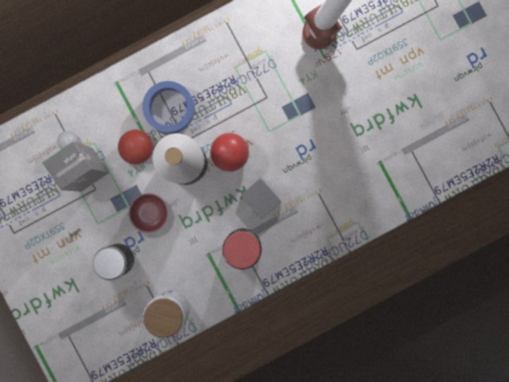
What's the camera's distance to the box @ (x=261, y=198) (feet)?
approx. 6.0 feet
Estimate the distance between the camera and the surface at (x=149, y=136). [feet]
approx. 5.9 feet
Can you tell how far the surface at (x=137, y=150) is from the camera (feet)?
approx. 5.8 feet
